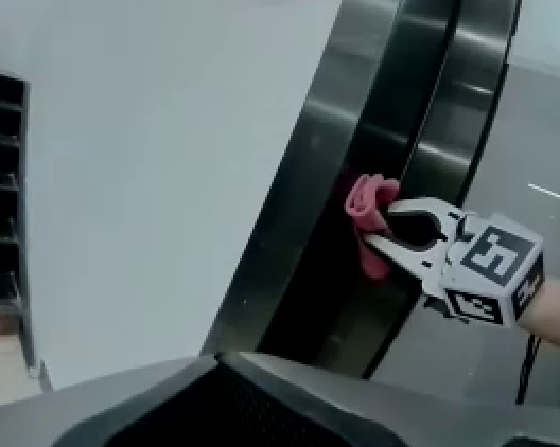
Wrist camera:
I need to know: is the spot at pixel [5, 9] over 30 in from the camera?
yes
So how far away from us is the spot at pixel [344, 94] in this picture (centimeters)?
about 34.4 cm
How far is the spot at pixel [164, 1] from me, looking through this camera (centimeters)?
about 63.9 cm
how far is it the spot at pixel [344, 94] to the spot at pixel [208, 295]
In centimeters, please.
about 35.5 cm
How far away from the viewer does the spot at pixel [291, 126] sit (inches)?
about 16.9 in
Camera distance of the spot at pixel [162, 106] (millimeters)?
about 606 mm
